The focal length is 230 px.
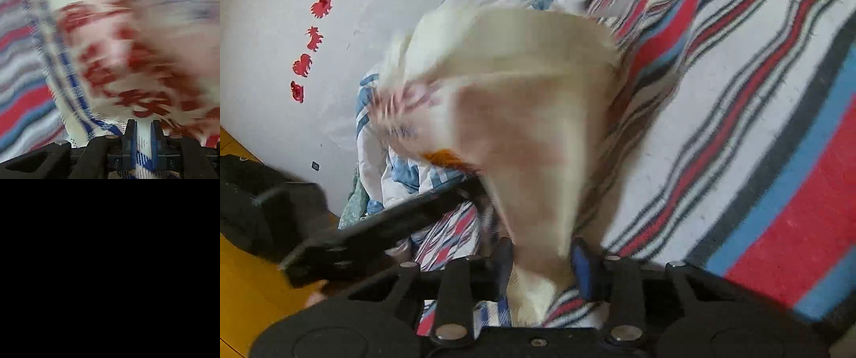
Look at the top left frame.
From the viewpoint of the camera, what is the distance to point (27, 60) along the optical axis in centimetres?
29.1

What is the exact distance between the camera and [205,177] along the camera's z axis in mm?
67

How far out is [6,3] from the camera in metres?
0.466

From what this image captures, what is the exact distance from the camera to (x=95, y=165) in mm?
80

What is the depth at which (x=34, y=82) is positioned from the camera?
0.843 feet

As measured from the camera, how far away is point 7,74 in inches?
10.78

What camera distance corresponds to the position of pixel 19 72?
0.897 ft

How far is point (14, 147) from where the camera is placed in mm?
192

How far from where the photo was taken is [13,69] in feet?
0.920

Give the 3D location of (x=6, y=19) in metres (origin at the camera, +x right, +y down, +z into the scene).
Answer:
(-0.205, -0.130, 0.404)
